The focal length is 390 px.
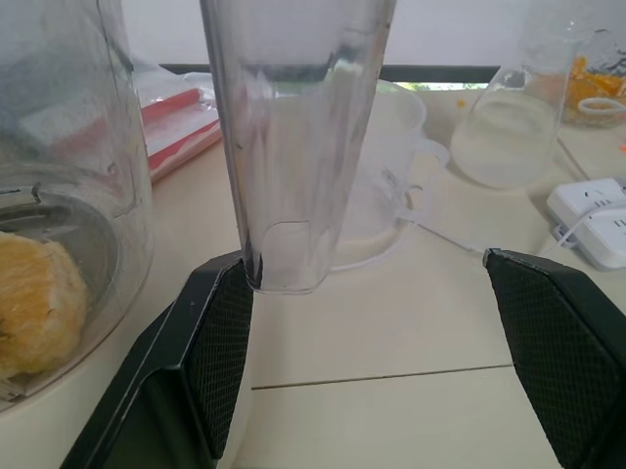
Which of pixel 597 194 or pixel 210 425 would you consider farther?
pixel 597 194

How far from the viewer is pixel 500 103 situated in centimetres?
34.0

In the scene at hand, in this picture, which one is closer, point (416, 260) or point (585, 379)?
point (585, 379)

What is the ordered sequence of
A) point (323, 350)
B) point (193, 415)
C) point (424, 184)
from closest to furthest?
1. point (193, 415)
2. point (323, 350)
3. point (424, 184)

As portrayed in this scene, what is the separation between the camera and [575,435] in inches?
2.53

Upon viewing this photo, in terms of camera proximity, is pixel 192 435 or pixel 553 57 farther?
pixel 553 57

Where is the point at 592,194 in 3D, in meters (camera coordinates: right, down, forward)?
(0.242, -0.030, 0.325)

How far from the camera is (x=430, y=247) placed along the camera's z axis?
1.022ft

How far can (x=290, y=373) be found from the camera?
24.2cm

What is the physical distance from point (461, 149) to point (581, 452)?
1.112 ft

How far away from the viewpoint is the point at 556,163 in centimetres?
38.2

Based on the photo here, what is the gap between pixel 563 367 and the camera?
0.220ft

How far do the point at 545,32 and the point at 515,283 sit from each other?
301 mm

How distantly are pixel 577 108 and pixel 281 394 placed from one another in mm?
434

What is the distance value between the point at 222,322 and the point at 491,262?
6.9 cm

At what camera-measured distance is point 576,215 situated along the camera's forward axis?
0.312m

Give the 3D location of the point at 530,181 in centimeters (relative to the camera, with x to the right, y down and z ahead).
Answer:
(21.2, -4.7, 36.5)

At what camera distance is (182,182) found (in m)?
0.348

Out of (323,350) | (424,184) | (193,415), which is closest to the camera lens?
(193,415)

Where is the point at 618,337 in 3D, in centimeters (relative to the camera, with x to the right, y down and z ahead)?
(4.8, 1.7, 5.9)

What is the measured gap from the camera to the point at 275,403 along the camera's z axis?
229 millimetres

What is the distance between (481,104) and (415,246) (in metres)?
0.150
